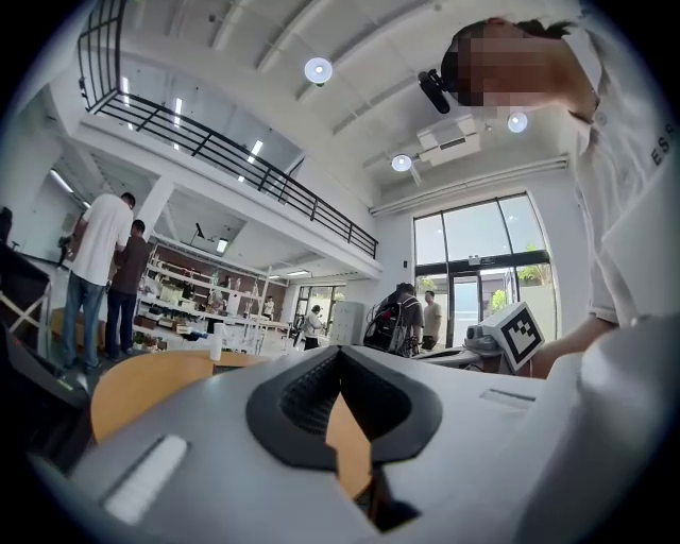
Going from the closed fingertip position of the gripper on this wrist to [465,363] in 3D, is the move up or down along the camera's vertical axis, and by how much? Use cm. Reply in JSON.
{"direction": "down", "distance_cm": 6.2}

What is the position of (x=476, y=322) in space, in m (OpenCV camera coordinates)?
(3.252, 1.260, 3.048)

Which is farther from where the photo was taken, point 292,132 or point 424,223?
point 424,223

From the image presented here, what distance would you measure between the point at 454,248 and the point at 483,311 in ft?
6.041

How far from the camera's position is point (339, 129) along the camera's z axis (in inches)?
147.80

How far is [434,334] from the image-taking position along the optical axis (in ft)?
11.463

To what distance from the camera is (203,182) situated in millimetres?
1788

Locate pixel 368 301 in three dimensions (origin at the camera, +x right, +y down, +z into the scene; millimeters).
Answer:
(895, 1004, 5004)

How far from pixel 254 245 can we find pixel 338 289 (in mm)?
3505

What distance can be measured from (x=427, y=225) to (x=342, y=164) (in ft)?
10.784

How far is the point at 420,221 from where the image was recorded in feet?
15.838

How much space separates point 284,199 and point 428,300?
428.5 centimetres

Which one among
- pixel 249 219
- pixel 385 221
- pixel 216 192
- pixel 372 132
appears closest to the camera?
pixel 216 192

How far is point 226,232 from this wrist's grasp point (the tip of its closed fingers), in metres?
4.488

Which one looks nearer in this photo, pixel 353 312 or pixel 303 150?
pixel 303 150

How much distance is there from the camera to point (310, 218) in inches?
138.21

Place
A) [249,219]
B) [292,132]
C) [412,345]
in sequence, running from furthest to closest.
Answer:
[292,132] > [249,219] > [412,345]

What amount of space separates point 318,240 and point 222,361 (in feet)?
9.532

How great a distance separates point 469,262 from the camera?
11.491ft

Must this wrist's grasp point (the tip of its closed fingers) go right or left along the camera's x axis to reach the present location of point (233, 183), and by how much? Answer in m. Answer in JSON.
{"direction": "left", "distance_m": 1.682}

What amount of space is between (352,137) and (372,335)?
518.1 cm

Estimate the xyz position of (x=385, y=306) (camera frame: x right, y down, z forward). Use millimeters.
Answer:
(408, 334, 1402)

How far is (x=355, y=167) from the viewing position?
4.839 meters

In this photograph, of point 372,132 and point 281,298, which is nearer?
point 372,132

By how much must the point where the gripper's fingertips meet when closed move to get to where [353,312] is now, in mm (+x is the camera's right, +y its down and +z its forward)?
(400, 1278, 4720)

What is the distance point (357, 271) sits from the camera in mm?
4411

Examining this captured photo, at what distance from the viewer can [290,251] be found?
4251mm
